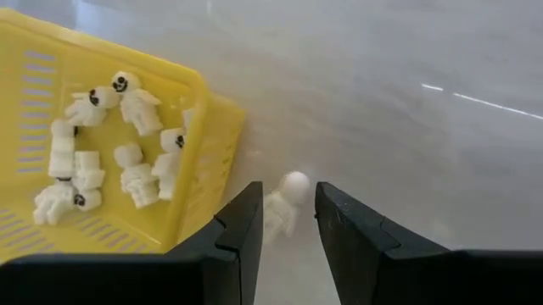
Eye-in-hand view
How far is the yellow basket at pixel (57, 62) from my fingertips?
15.0 cm.
